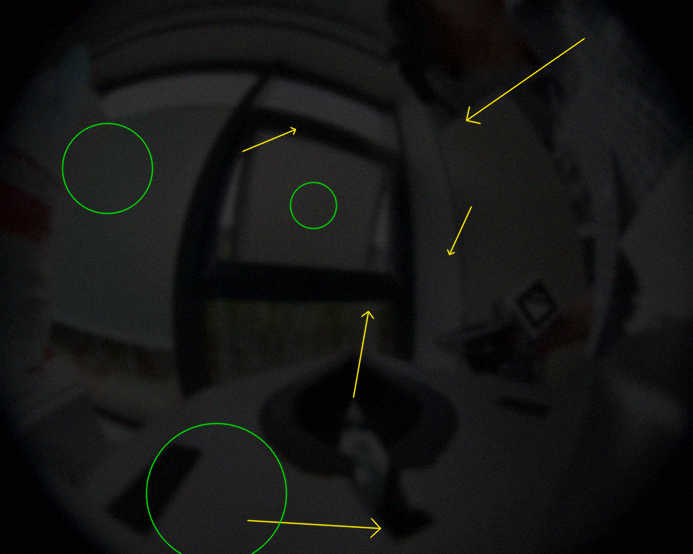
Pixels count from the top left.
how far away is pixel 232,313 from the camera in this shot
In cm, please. 57.7 centimeters
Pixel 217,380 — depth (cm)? 50.2 centimeters
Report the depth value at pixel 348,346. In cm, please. 81.4 centimeters
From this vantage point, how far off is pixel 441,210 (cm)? 64.7 centimeters
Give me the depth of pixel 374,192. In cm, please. 94.0 centimeters
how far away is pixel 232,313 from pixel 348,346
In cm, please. 57.2 centimeters
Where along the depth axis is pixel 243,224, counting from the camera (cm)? 69.3 centimeters
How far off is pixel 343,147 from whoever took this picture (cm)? 78.4 centimeters
